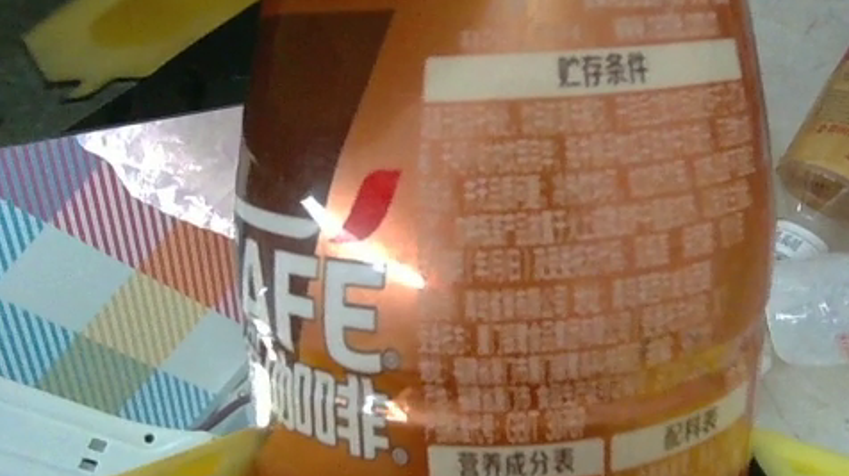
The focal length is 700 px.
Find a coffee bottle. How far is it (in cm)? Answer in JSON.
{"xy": [500, 220], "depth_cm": 6.3}
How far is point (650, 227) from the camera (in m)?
0.066
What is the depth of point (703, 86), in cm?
6.8
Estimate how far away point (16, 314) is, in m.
0.642
